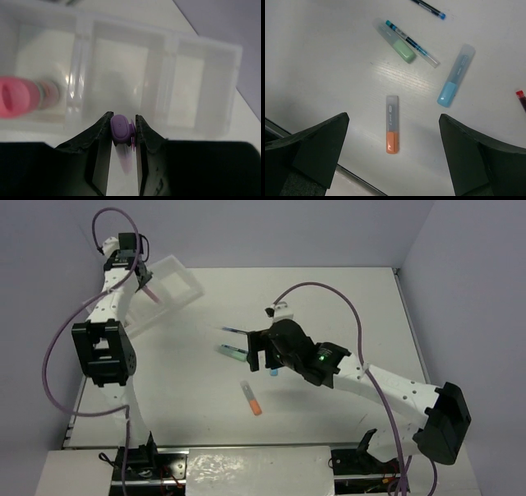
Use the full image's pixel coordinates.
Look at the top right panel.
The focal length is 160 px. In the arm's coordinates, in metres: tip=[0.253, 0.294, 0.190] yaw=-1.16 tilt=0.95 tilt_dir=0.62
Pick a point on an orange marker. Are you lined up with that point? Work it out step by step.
Orange marker: pixel (391, 142)
Where the gripper would land, going straight down: (421, 111)
Error right in the picture ≈ -0.058 m
Error up in the picture ≈ -0.062 m
Picture right, in the arm's axes = (cos(yaw), sin(yaw)) = (cos(-1.16), sin(-1.16)) = (0.399, -0.917)
Picture up, in the arm's axes = (-sin(yaw), cos(yaw)) = (0.917, 0.399)
Move = error right × picture right + error up × picture up = -0.058 × (0.399, -0.917) + (-0.062) × (0.917, 0.399) = (-0.080, 0.028) m
Goal = tip + move = (0.253, 0.294) + (-0.080, 0.028) = (0.173, 0.322) m
Distance to move = √((-0.080)² + 0.028²) = 0.085 m
Lined up (within 0.02 m)? 0.085 ≥ 0.02, so no
